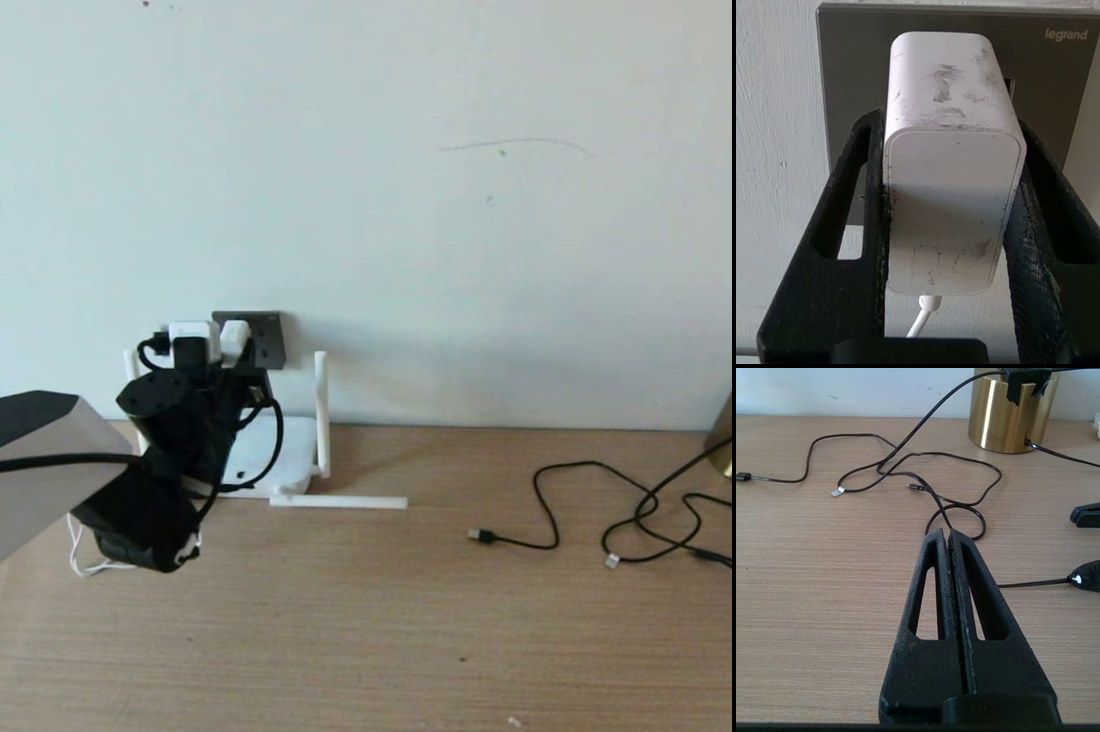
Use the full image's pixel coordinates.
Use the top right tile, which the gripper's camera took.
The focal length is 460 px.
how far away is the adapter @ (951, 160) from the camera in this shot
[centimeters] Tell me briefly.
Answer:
From the lens, the adapter @ (951, 160) is about 9.6 centimeters away.
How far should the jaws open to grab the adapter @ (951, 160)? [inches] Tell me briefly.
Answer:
To fit around the adapter @ (951, 160), the fingers should spread 1.2 inches.
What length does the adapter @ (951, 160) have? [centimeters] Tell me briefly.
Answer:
A ruler laid along the adapter @ (951, 160) would read about 7.2 centimeters.
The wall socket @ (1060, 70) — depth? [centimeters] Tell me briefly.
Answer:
The wall socket @ (1060, 70) appears at a camera distance of 15.1 centimeters.
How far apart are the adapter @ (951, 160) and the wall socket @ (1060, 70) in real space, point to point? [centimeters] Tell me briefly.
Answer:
Measured point to point, the adapter @ (951, 160) and the wall socket @ (1060, 70) are 7.5 centimeters apart.
